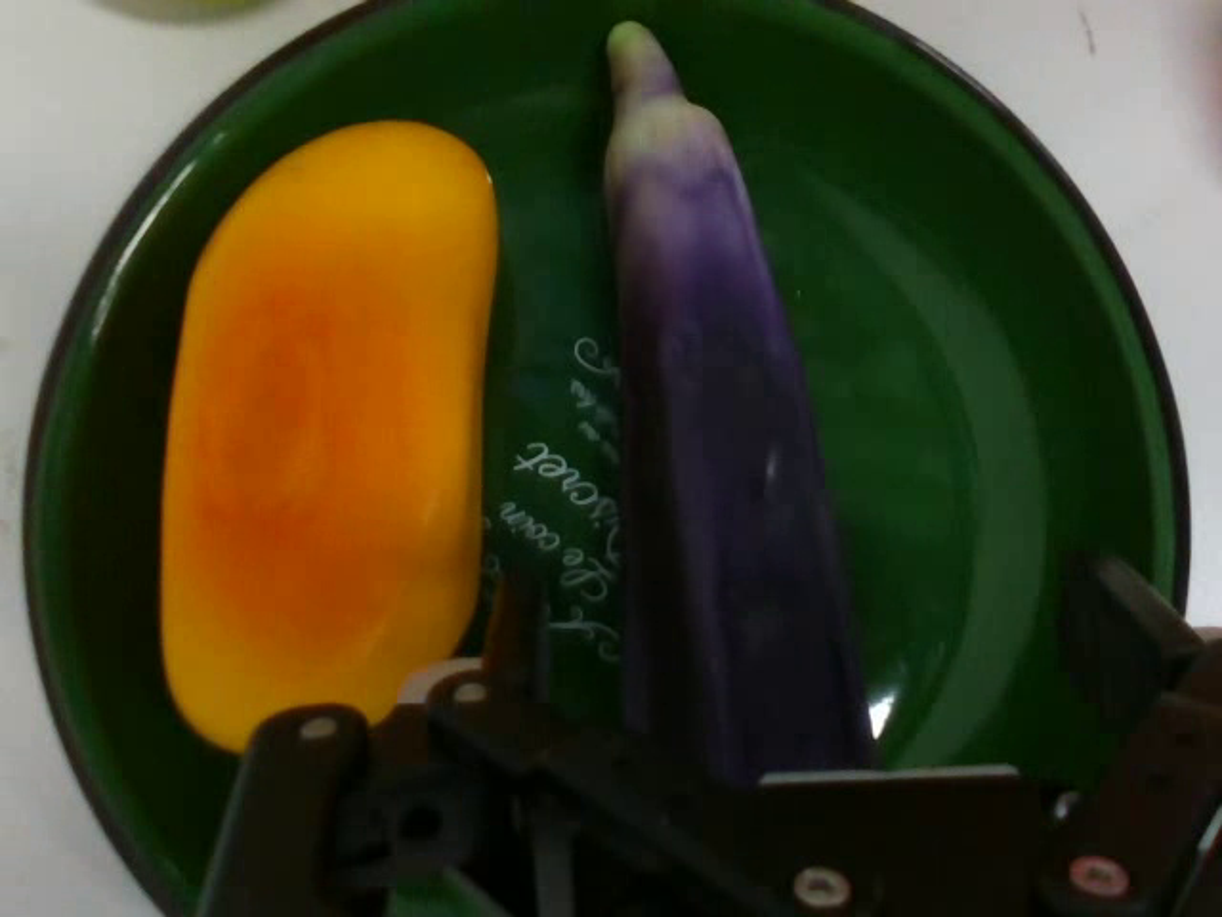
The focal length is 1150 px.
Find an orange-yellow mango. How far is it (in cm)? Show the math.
Pixel: (323, 423)
Opposite edges: (167, 428), (481, 447)
Size in pixels = √((481 − 167)² + (447 − 428)²) = 315 px
Real size ≈ 5.9 cm
Distance from the camera = focal length × real size ÷ size in pixels = 1150 × 5.9 ÷ 315 = 21.5 cm
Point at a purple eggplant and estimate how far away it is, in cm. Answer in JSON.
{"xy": [724, 478], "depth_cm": 21.2}
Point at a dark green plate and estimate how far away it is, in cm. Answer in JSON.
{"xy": [991, 383], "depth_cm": 26.7}
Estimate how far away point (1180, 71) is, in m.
0.272
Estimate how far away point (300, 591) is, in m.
0.211
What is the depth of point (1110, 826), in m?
0.101
